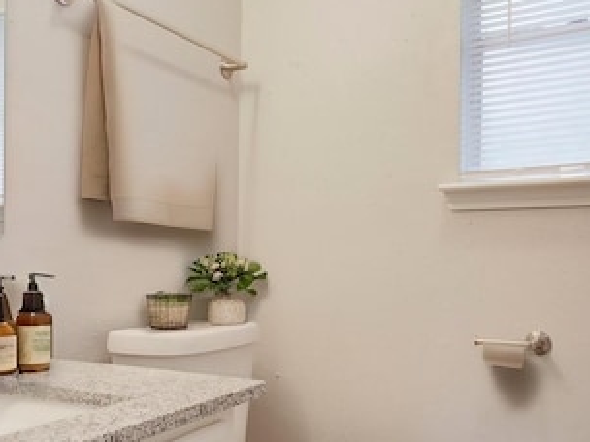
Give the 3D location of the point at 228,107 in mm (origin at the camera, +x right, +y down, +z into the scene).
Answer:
(-207, -353, 1835)

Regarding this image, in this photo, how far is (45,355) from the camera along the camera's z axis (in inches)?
40.6

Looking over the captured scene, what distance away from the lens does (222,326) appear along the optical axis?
153cm

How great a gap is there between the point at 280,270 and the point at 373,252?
0.32 m

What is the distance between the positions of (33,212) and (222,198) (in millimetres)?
653

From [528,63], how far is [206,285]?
1083 mm

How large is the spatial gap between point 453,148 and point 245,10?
86 centimetres

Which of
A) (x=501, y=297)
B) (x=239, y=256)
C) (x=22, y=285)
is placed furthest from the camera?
(x=239, y=256)

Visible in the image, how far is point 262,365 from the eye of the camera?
178 cm

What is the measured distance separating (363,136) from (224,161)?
46cm

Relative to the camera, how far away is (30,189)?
125cm

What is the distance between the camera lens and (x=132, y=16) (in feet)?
4.84

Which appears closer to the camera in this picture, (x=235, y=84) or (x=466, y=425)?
(x=466, y=425)

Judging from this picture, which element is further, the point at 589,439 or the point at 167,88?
the point at 167,88

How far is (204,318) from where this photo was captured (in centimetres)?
172

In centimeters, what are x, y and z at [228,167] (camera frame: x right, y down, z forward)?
(-21, -16, 184)

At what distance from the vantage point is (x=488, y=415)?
143 cm

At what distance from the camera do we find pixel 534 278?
1.41m

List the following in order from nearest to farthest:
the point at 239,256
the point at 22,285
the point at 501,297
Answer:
1. the point at 22,285
2. the point at 501,297
3. the point at 239,256

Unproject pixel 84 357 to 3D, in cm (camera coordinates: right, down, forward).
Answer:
(-49, 32, 133)

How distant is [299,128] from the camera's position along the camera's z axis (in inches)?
70.1

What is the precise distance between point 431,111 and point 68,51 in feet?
3.04

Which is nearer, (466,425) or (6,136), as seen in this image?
(6,136)
